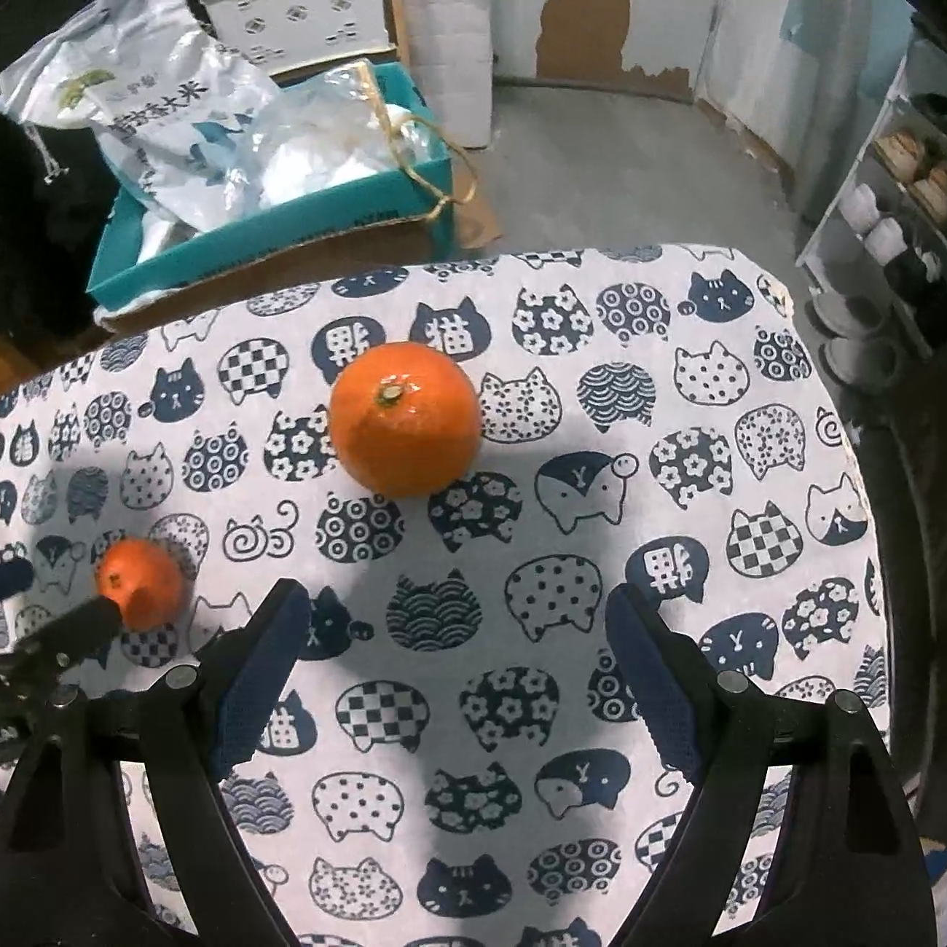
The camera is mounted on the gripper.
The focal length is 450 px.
The big orange near [404, 409] width?
Options: 12.1 centimetres | 24.7 centimetres | 5.9 centimetres
5.9 centimetres
Estimate the camera's range to the teal box.
Options: 19.6 centimetres | 31.4 centimetres
31.4 centimetres
